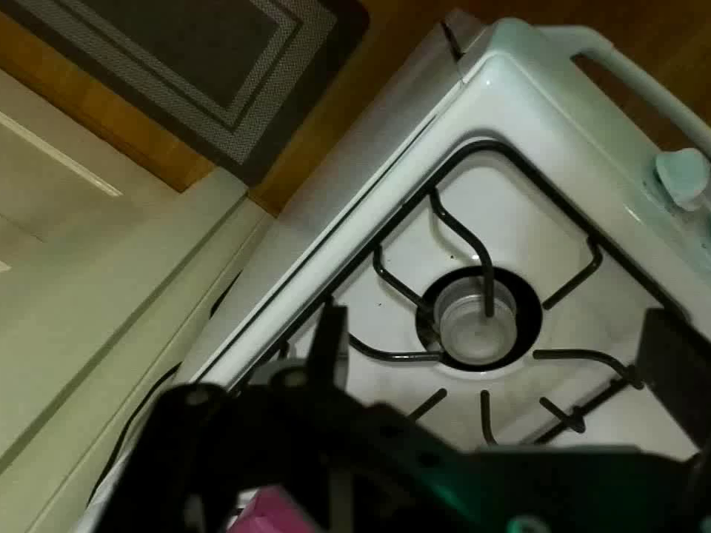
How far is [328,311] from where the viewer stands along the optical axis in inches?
6.03

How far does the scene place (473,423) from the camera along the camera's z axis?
439mm

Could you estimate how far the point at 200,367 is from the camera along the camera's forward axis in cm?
51.4

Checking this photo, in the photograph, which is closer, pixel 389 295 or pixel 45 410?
pixel 389 295

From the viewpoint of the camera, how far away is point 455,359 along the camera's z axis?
40.7 cm

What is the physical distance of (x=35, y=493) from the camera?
57.1 centimetres

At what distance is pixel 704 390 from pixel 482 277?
0.841 ft

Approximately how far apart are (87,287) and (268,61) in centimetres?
63.7

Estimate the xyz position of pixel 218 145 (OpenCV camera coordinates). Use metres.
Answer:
(-0.319, -0.283, 1.293)

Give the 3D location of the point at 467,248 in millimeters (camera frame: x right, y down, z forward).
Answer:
(79, -13, 376)

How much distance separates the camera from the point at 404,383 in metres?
0.44

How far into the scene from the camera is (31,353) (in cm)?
69.7

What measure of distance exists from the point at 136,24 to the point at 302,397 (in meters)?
1.31

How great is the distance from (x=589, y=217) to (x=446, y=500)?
313 mm

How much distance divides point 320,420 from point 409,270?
11.70 inches

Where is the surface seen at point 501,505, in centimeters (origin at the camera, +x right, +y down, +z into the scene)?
(2.0, 3.2, 7.2)

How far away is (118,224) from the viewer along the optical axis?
1089mm

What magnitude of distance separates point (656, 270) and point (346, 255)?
8.39 inches

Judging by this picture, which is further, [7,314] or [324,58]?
[324,58]

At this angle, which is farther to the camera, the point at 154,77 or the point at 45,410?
the point at 154,77

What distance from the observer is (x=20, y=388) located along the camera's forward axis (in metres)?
0.65

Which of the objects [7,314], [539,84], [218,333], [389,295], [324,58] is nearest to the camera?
[539,84]

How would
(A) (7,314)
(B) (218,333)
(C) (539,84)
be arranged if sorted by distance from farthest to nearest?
(A) (7,314)
(B) (218,333)
(C) (539,84)
